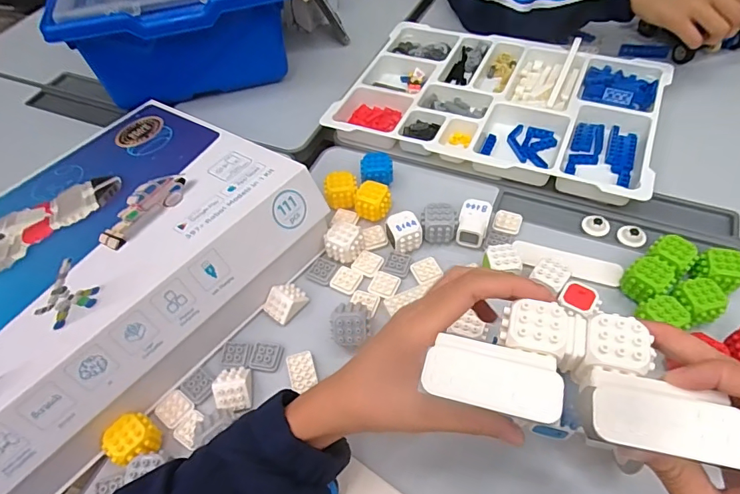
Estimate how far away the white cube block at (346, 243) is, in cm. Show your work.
Endpoints: (343, 221), (343, 264)
True size ≈ 4.4 cm
Apparent size = 264 - 221 = 43 px
Focal length ≈ 460 px
Depth = focal length · true size / apparent size = 460 · 4.4 / 43 = 47.1 cm
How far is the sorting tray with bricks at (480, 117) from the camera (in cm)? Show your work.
Endpoints: (329, 107), (655, 181)
True size ≈ 42.9 cm
Apparent size = √((655 - 329)² + (181 - 107)²) = 334 px
Depth = focal length · true size / apparent size = 460 · 42.9 / 334 = 59.1 cm
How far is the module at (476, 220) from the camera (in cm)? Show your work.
Endpoints: (478, 199), (467, 247)
True size ≈ 5.1 cm
Apparent size = √((478 - 467)² + (247 - 199)²) = 49 px
Depth = focal length · true size / apparent size = 460 · 5.1 / 49 = 47.9 cm
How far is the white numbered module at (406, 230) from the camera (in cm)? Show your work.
Endpoints: (404, 210), (404, 254)
True size ≈ 4.5 cm
Apparent size = 254 - 210 = 44 px
Depth = focal length · true size / apparent size = 460 · 4.5 / 44 = 47.0 cm
